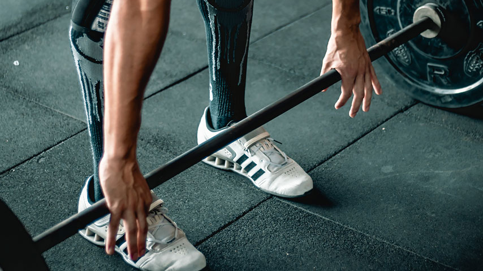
**Question:** What gripper opening do I need for the knurled barbell shaft (m)? Tell me briefly.
**Answer:** Around 0.03 meters across.

**Question:** How much is the width of the white weightlifting shoe located at [258, 161] (m)? Tell me briefly.
**Answer:** I'd estimate 0.13 meters.

**Question:** Depth to the white weightlifting shoe located at [258, 161], please. (in m) Tell me briefly.
**Answer:** Looks like 2.39 meters.

